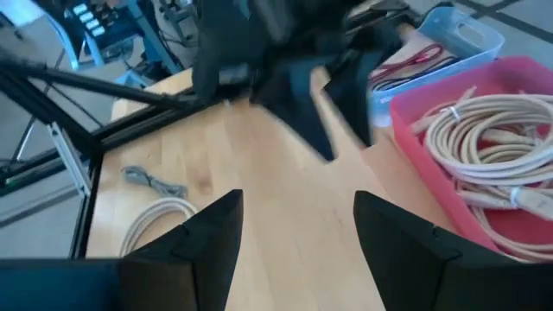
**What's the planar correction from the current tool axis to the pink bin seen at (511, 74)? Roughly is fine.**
right: 317 millimeters / up: 24 millimeters

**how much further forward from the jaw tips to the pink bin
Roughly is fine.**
305 millimeters

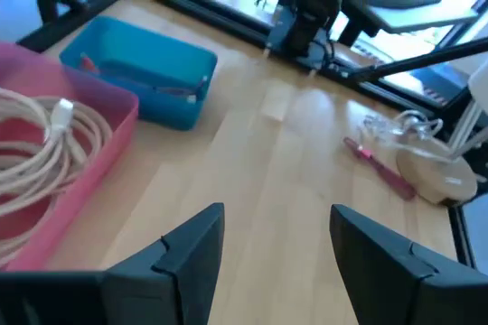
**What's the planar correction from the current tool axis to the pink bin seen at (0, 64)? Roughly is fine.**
left: 316 millimeters / up: 51 millimeters

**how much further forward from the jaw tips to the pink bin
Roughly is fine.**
278 millimeters

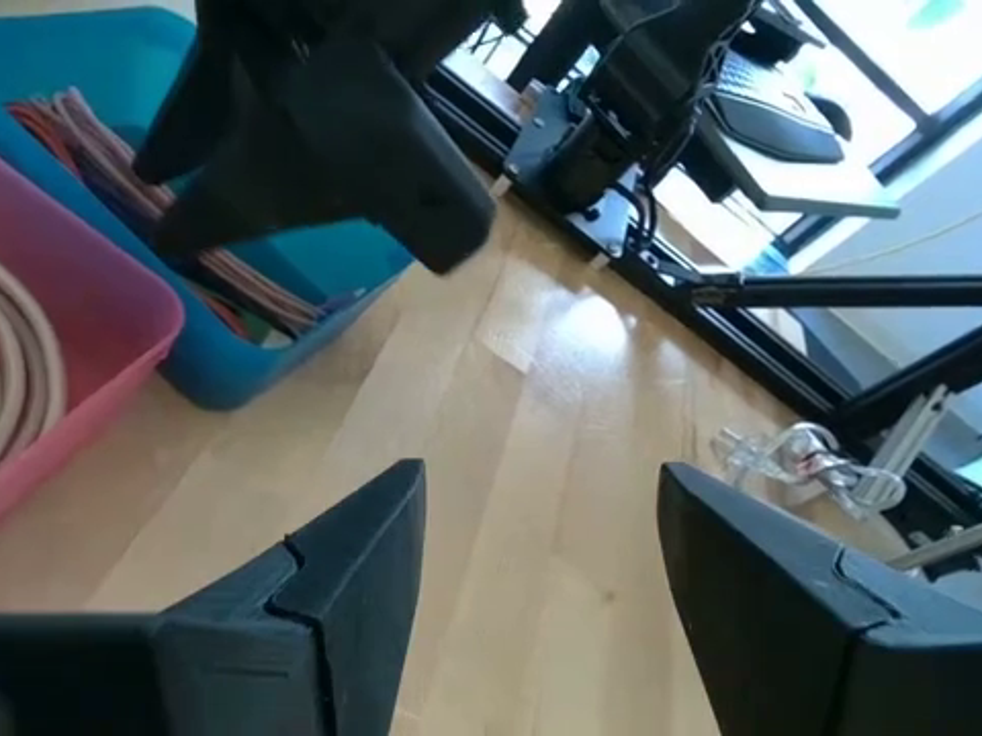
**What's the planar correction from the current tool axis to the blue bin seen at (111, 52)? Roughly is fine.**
left: 206 millimeters / up: 98 millimeters

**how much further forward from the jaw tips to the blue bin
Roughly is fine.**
287 millimeters

